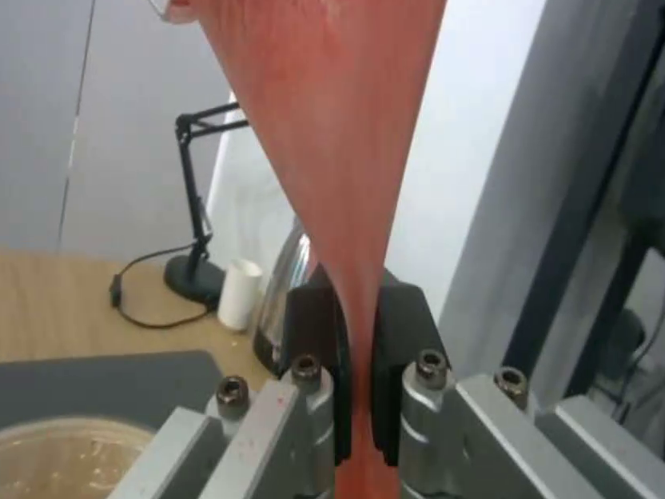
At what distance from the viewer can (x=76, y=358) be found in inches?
21.31

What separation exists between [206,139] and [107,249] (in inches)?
15.33

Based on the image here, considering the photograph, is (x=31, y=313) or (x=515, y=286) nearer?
(x=31, y=313)

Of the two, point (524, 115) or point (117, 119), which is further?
point (117, 119)

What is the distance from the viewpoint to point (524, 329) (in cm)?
69.0

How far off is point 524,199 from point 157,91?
0.972m

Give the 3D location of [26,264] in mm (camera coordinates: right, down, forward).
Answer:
(-546, 20, 668)

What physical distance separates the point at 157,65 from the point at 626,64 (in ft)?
3.505

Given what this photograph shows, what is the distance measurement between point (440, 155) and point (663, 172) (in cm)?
30.4

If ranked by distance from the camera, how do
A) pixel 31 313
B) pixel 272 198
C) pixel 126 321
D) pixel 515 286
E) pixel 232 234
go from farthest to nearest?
1. pixel 232 234
2. pixel 272 198
3. pixel 515 286
4. pixel 126 321
5. pixel 31 313

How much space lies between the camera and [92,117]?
1.023 m

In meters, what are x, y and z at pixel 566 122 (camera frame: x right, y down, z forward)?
(0.424, -0.172, 0.713)

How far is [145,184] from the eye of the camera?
1148 mm

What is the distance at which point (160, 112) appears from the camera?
1113mm

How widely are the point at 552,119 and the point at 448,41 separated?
20.7cm

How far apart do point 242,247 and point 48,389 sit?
68.5 cm

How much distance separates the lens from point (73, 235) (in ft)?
3.533

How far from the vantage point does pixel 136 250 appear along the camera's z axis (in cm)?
119.1

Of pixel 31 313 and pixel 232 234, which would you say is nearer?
pixel 31 313

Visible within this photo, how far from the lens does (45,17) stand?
2.975ft

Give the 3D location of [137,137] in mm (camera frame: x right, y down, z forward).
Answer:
(-565, -244, 1101)

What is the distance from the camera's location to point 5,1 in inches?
33.78

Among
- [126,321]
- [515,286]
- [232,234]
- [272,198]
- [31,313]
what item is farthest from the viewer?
[232,234]
